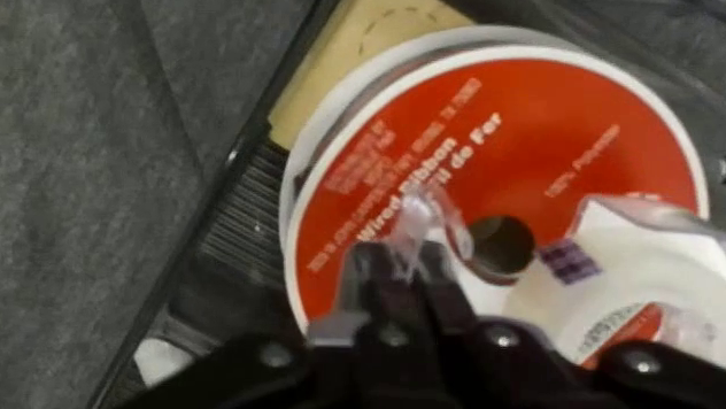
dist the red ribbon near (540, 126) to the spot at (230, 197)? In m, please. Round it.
0.09 m

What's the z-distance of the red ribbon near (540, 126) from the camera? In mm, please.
196 mm

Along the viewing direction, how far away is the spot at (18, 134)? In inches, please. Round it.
9 in

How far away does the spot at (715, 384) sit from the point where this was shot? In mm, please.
122 mm

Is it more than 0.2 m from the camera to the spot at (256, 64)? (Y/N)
Y

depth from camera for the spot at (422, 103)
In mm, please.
191 mm

